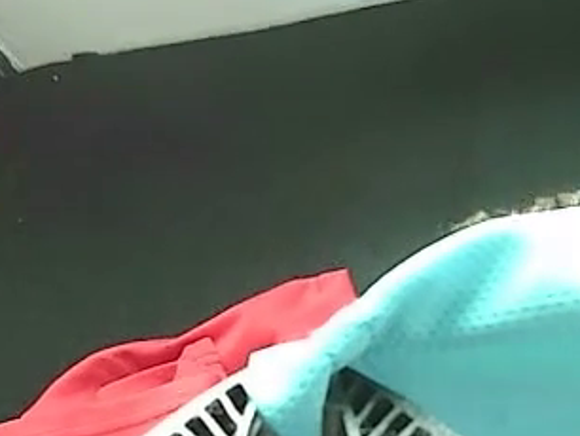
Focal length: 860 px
What depth does the camera see pixel x=112, y=124 at?
A) 17.7 cm
B) 69.6 cm
C) 35.1 cm
Answer:
B
Distance of pixel x=334, y=173 relative to pixel x=474, y=27?
A) 7.0 cm
B) 3.2 cm
C) 15.0 cm
D) 32.3 cm
Answer:
C
pixel x=298, y=414 vs pixel x=234, y=281, which is further away
A) pixel x=234, y=281
B) pixel x=298, y=414
Answer:
A
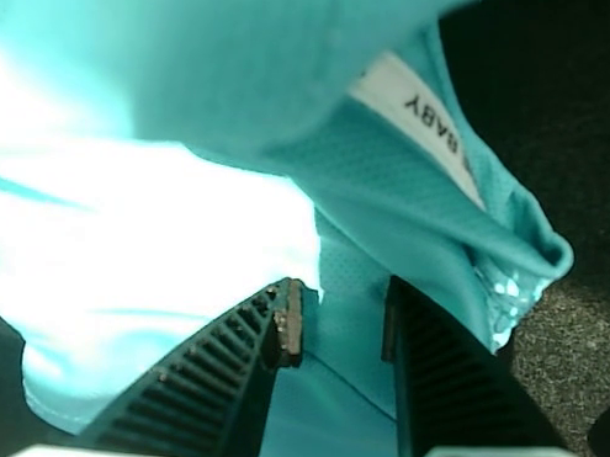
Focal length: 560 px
What depth does the camera see pixel x=520, y=239 at?
A) 12.3 cm
B) 19.5 cm
C) 7.7 cm
Answer:
A
Distance of pixel x=431, y=262 relative to pixel x=597, y=136?
A) 4.2 cm
B) 2.4 cm
Answer:
A
